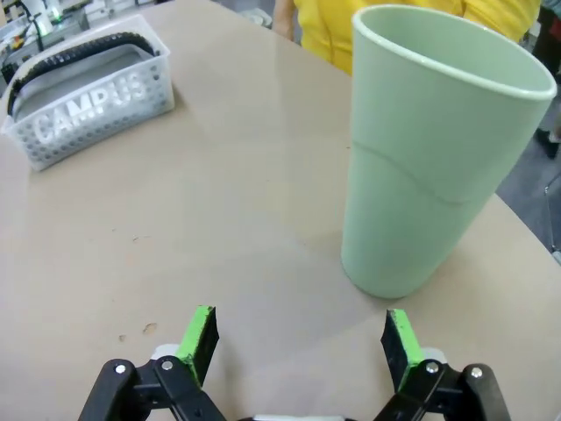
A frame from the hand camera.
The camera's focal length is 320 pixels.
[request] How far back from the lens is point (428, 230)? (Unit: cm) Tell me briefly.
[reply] Estimated at 12.6 cm.
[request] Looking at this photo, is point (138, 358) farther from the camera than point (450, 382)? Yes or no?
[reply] Yes
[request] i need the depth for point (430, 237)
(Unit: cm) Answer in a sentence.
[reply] I'd say 13.0 cm.
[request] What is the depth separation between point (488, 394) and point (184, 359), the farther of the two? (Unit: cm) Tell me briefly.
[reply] 3.2 cm farther.
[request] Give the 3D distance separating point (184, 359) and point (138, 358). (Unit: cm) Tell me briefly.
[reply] Just about 10.5 cm.
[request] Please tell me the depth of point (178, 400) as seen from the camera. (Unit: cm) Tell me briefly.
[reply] Roughly 7.8 cm from the viewpoint.
